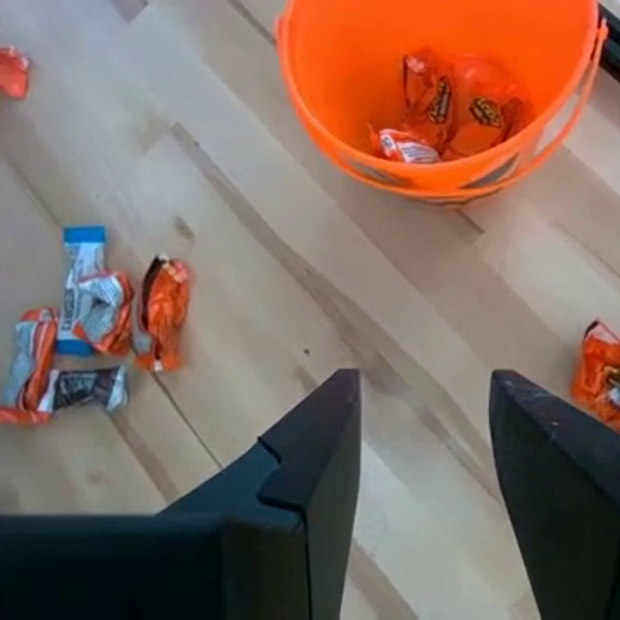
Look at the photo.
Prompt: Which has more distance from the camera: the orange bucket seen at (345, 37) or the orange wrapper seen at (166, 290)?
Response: the orange wrapper

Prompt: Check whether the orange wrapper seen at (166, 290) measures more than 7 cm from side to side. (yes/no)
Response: no

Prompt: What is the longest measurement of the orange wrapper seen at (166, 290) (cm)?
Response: 7.7 cm

